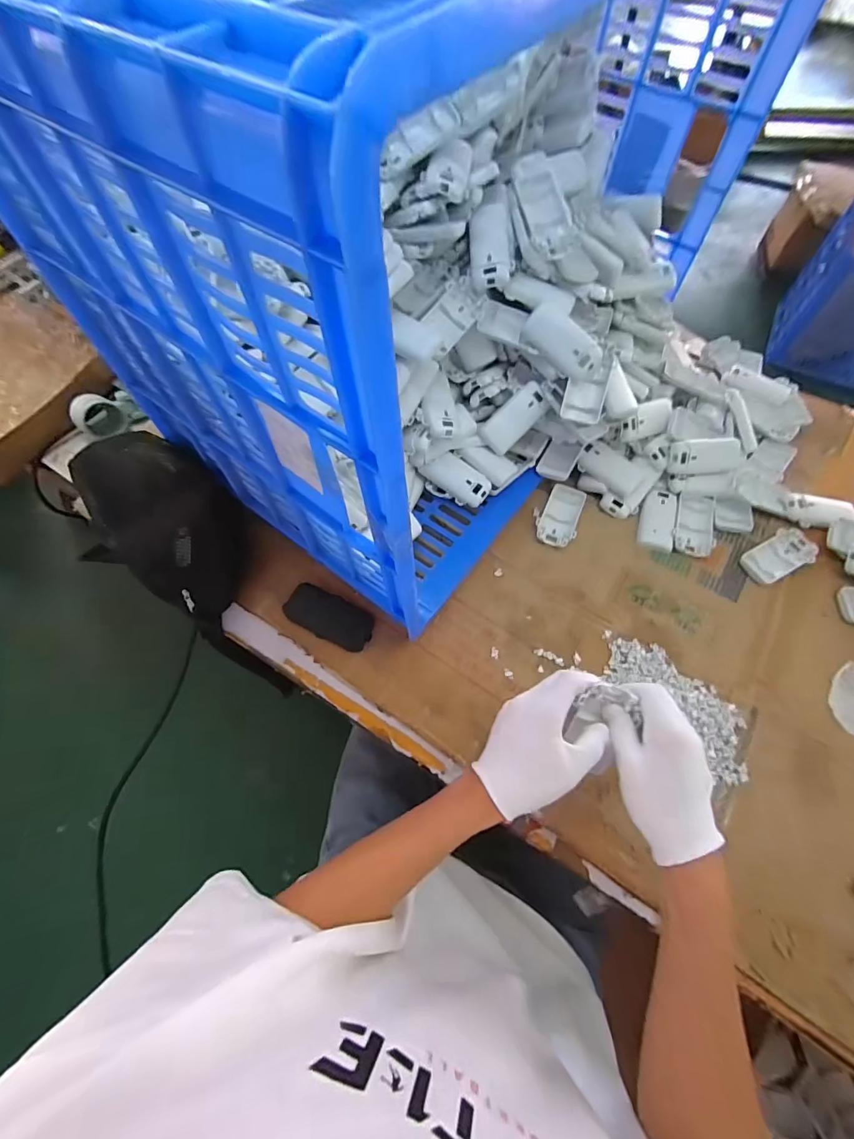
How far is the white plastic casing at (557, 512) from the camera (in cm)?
60.2
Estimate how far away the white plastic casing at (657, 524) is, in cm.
59.5
